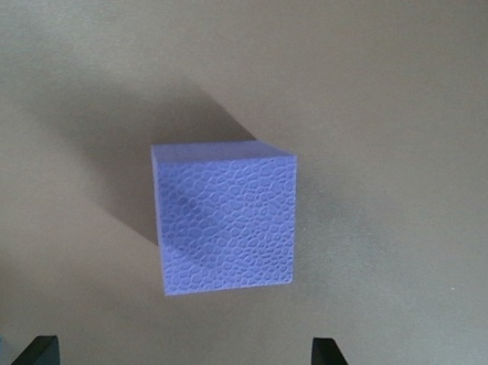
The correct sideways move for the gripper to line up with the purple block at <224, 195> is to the right.
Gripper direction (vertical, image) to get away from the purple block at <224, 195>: down.
